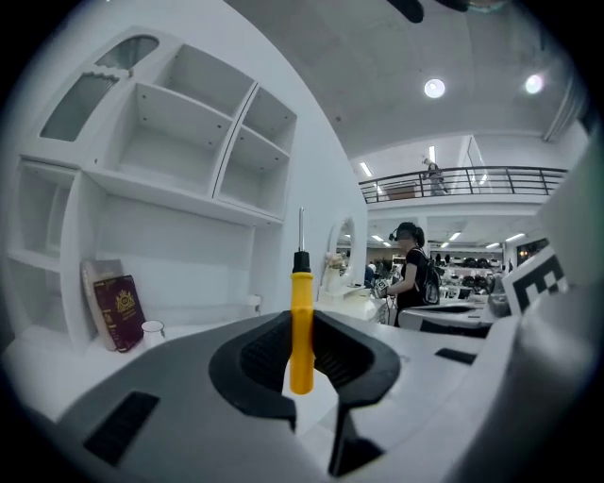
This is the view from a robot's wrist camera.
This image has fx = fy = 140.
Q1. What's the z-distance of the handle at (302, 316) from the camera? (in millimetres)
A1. About 99 mm.

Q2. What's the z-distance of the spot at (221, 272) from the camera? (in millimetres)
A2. About 600 mm.

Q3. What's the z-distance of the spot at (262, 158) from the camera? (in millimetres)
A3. About 583 mm.

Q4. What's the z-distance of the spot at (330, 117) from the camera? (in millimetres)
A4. About 3636 mm.

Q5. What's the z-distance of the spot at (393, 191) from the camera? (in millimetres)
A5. About 3644 mm.

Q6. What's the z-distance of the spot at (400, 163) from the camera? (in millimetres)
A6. About 4030 mm.

